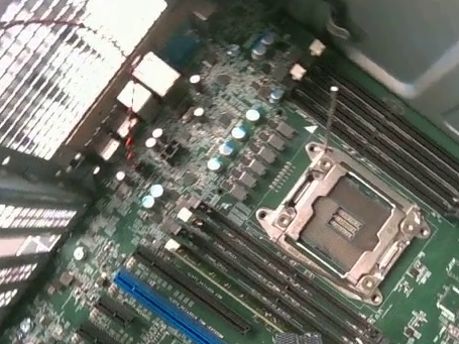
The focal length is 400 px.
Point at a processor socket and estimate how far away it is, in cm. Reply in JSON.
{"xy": [342, 222], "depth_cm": 26.7}
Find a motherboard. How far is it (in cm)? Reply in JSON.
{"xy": [285, 199], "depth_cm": 26.3}
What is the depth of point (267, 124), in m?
0.268
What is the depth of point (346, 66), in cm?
27.1
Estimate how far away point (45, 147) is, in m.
0.216
